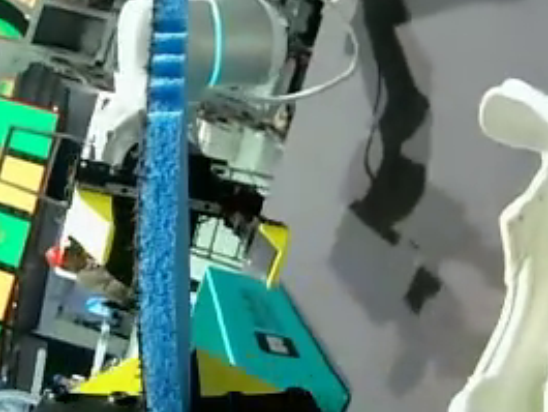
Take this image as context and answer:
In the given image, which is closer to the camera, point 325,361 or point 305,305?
point 325,361

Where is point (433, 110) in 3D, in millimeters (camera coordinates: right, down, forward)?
(190, -108, 484)

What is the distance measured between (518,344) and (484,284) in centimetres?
15.1

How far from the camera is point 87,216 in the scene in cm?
19.8

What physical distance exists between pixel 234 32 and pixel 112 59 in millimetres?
2038

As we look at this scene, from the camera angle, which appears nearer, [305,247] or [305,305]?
[305,305]

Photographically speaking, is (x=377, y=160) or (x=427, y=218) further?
(x=377, y=160)

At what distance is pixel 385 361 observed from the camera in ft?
1.447

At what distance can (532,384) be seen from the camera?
0.610ft

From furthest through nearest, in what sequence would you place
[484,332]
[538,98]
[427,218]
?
1. [427,218]
2. [484,332]
3. [538,98]

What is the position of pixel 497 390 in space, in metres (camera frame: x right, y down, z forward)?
(0.118, 0.093, 0.190)

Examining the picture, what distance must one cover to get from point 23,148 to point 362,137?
247.5 cm

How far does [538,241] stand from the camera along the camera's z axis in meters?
0.195

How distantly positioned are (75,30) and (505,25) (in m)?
2.246

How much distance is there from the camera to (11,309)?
222.18 inches

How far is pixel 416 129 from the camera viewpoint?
0.512m

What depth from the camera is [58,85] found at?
213.72 inches

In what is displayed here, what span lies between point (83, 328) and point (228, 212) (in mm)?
6571

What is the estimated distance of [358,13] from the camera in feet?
2.567

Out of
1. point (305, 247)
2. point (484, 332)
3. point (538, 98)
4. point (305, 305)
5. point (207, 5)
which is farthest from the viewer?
point (305, 247)

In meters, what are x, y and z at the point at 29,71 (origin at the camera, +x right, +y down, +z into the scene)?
(-3.403, -1.923, 5.300)

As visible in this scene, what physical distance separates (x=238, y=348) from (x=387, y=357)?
17.9cm

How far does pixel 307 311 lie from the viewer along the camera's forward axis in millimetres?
663
